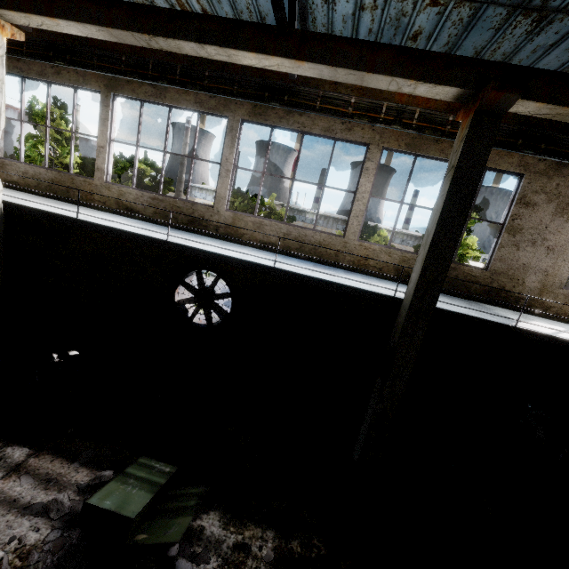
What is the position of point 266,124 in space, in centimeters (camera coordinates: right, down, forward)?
(-52, -461, 818)

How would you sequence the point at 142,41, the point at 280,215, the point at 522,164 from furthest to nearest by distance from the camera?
the point at 280,215, the point at 522,164, the point at 142,41

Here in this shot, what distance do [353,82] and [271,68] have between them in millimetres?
1579

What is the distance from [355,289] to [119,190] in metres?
8.06

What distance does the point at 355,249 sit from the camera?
8.41 m

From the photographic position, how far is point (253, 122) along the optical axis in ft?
27.0

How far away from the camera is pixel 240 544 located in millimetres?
4547

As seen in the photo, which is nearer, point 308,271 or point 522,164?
point 308,271

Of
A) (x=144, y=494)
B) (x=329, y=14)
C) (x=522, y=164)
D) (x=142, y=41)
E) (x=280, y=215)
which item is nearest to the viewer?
(x=144, y=494)

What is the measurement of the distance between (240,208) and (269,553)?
70.3 feet

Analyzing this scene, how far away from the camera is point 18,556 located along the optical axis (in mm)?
3830

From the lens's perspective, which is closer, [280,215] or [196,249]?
[196,249]

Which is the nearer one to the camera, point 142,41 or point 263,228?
point 142,41

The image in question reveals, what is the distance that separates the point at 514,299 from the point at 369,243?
14.2 feet

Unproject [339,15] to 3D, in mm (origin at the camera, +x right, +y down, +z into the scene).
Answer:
(1176, -5783, 6117)

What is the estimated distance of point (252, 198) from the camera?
85.5 feet

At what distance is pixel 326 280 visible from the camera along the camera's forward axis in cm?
619

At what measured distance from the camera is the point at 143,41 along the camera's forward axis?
18.1 ft

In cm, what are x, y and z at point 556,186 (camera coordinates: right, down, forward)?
(708, -255, 739)

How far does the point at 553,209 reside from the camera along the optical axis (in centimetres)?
750

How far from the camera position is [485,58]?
636cm

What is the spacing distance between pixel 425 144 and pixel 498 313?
4.76 metres

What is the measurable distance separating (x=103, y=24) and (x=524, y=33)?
8.02 meters
